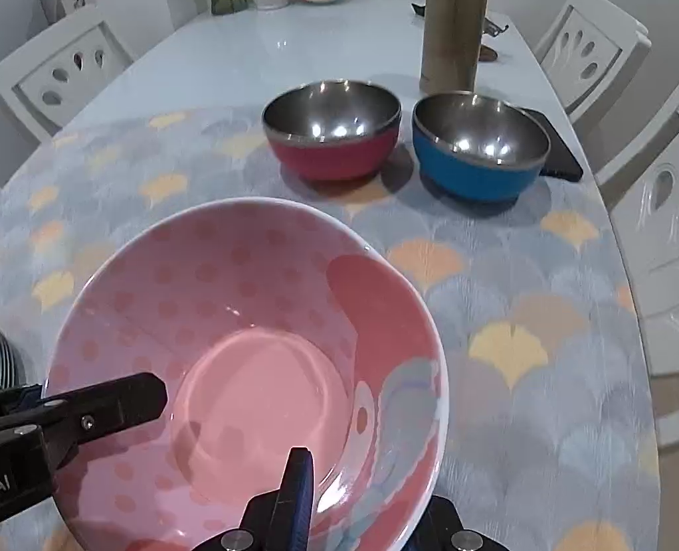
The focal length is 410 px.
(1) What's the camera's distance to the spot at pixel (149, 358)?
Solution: About 6.5in from the camera.
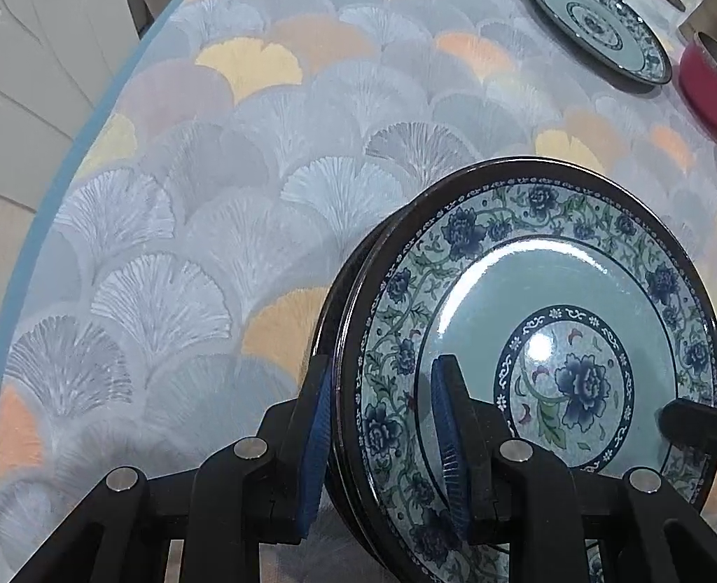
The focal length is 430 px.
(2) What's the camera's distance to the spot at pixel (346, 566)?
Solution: About 5.4in from the camera.
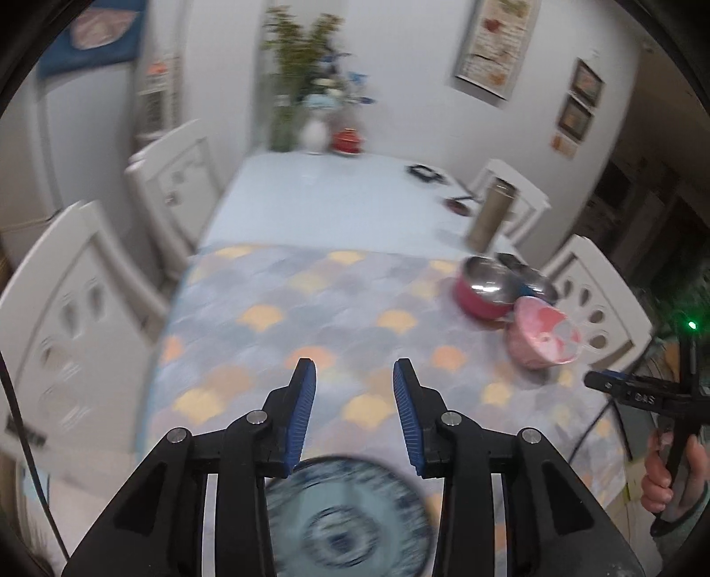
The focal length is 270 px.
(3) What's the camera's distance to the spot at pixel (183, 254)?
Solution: About 19.5in from the camera.
